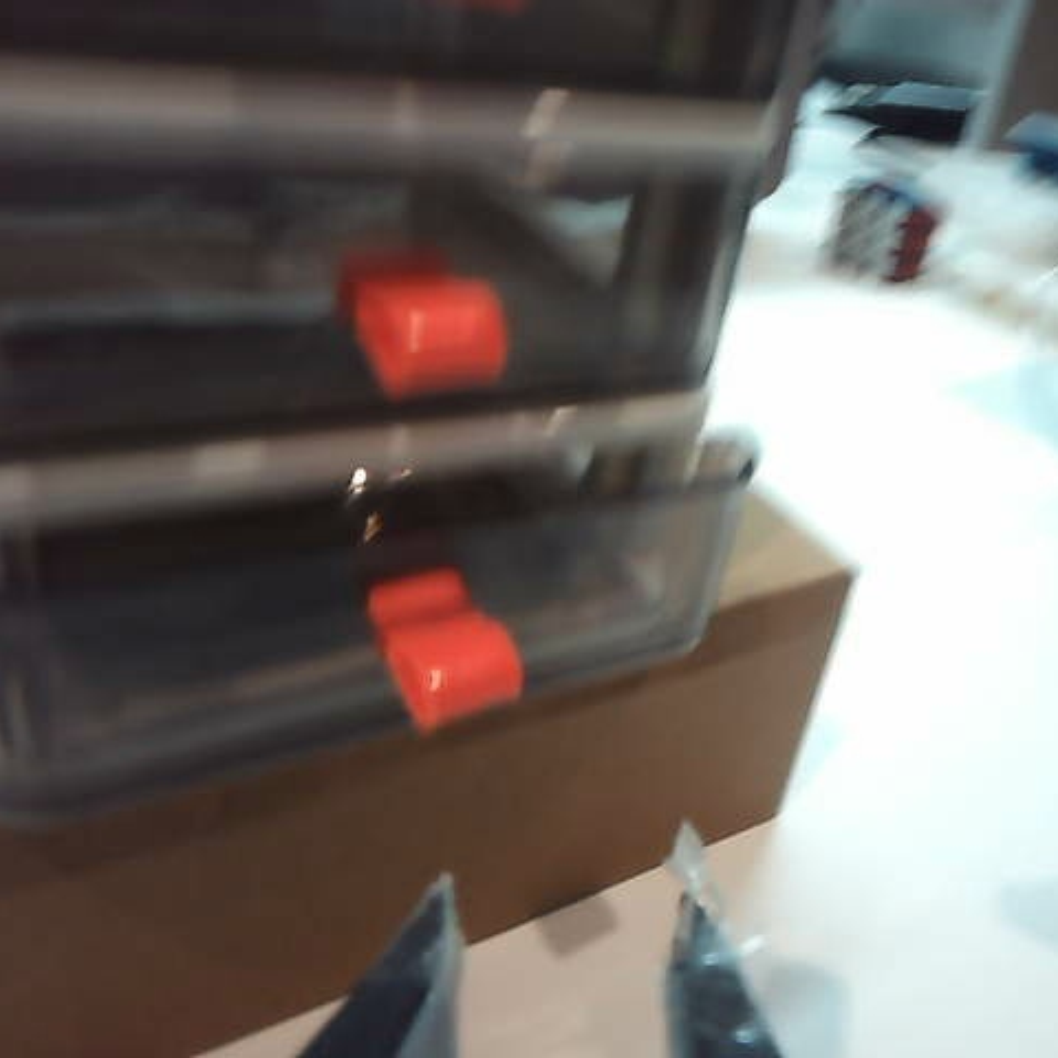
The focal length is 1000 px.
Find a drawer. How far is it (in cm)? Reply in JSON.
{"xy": [131, 660], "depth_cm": 15.3}
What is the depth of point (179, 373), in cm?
14.4
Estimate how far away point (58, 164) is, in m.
0.123
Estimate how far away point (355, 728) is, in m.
0.177
